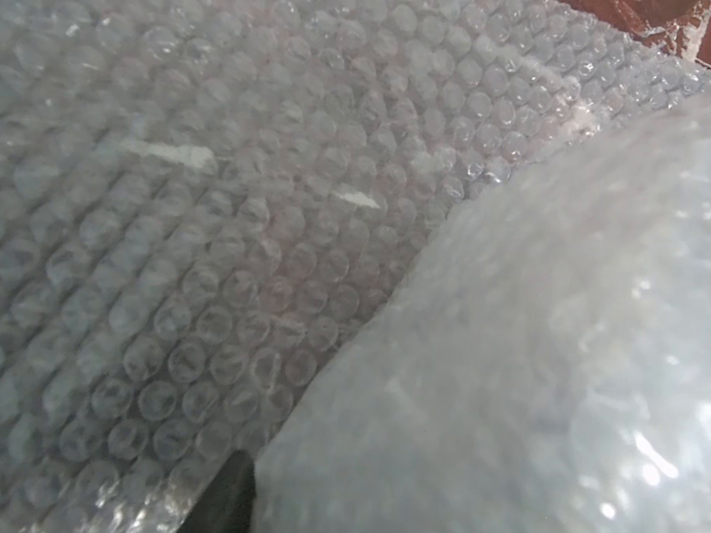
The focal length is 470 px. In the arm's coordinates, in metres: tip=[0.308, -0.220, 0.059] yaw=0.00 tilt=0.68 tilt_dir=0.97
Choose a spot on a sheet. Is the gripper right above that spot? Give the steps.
Sheet: at (65, 111)
Where the gripper would land: (307, 400)
Offset right in the picture ≈ -0.062 m
Offset up in the picture ≈ 0.073 m
Picture right, in the arm's axes = (cos(yaw), sin(yaw)) = (cos(0.00), sin(0.00)) = (1.000, 0.000)
Picture up, in the arm's axes = (-sin(yaw), cos(yaw)) = (0.000, 1.000)
Move = offset right * picture right + offset up * picture up = -0.062 * (1.000, 0.000) + 0.073 * (0.000, 1.000) = (-0.062, 0.073) m
New position = tip + move = (0.308, -0.220) + (-0.062, 0.073) = (0.246, -0.147) m
Length of the move = sqrt((-0.062)^2 + 0.073^2) = 0.096 m
Lined up (within 0.02 m)? 0.096 >= 0.02, so no
